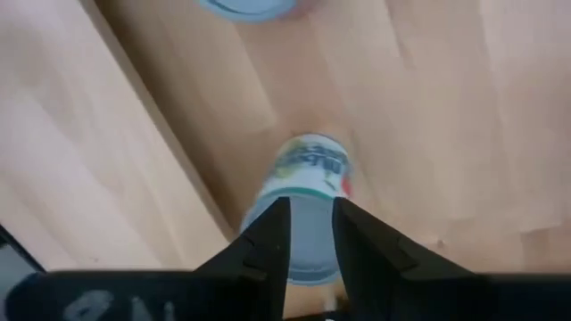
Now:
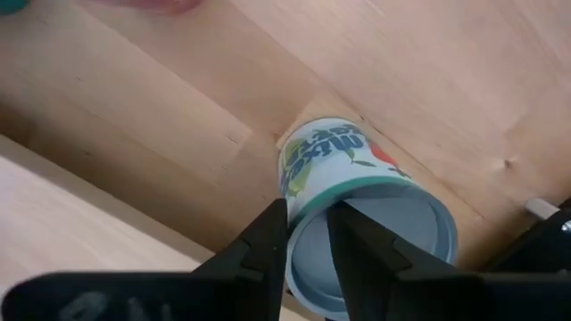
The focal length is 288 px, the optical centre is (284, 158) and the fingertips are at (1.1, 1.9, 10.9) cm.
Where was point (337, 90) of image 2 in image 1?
[350, 123]
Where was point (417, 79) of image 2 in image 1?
[407, 149]
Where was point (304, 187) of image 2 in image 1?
[288, 177]
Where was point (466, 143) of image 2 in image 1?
[419, 212]
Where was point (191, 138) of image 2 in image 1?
[233, 104]
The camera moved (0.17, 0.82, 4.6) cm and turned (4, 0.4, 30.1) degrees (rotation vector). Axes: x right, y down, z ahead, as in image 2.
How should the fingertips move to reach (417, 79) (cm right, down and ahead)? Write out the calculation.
Same point in image 1: (407, 149)
Lens distortion: small
With the camera's turn undone = (407, 149) rotated by (-4, -0.4, -30.1) degrees = (388, 109)
Disparity in y = 109 - 79 = 30 px
Pixels from centre = 109 - 158 = -49 px
Depth = (focal length × move down - pixels from centre × move ahead) / disparity = (288 × 0.82 - (-49) × 4.6) / 30 = (236.16 - (-225.4)) / 30 = 461.56 / 30 = 15.4 cm
Right of the camera = (x - centre x) × depth / focal length = (417 - 284) × 15.4 / 288 = 7.1 cm
Down from the camera = (y - centre y) × depth / focal length = (79 - 158) × 15.4 / 288 = -4.2 cm
From the fingertips = (right, down, depth) - fingertips = (7.1, -4.2, 15.4) - (1.1, 1.9, 10.9) = (6.0, -6.1, 4.5) cm
Would closing now pinch that exact spot? no
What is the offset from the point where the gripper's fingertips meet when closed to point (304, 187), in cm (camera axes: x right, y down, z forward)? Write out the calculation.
Same point in image 1: (288, 177)
Lens distortion: small
With the camera's turn undone = (288, 177) rotated by (-4, -0.4, -30.1) degrees = (300, 192)
Disparity in y = 192 - 187 = 5 px, too small to triangulate
Depth by eye ≈ 10.1 cm
Right of the camera = (x - centre x) × depth / focal length = (304 - 284) × 10.1 / 288 = 0.7 cm
Down from the camera = (y - centre y) × depth / focal length = (187 - 158) × 10.1 / 288 = 1.0 cm
From the fingertips = (right, down, depth) - fingertips = (0.7, 1.0, 10.1) - (1.1, 1.9, 10.9) = (-0.4, -0.9, -0.8) cm
Would closing now pinch that exact spot? maybe
